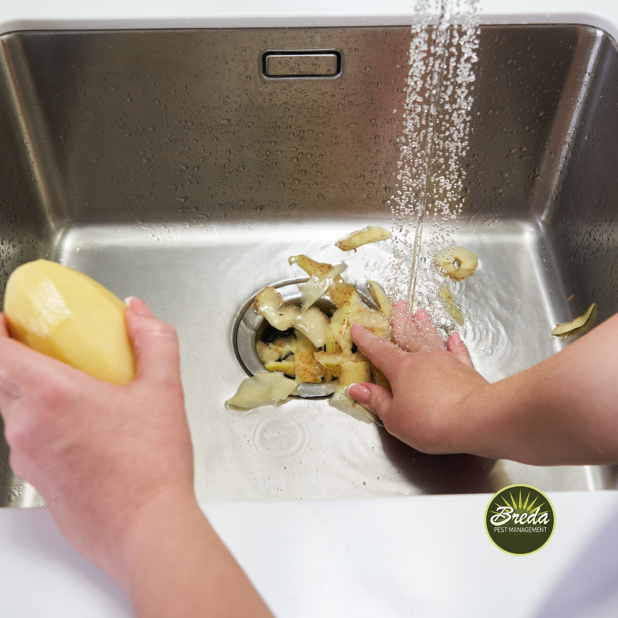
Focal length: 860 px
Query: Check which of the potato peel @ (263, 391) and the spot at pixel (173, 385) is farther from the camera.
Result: the potato peel @ (263, 391)
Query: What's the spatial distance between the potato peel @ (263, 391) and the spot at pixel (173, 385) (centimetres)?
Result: 20.3 cm
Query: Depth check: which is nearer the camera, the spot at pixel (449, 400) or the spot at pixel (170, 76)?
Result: the spot at pixel (449, 400)
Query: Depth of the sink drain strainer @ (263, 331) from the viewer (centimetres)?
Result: 65.9 cm
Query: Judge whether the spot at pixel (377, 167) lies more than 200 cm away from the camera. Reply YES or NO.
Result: NO
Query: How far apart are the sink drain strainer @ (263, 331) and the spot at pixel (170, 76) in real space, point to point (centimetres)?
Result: 20.0 cm
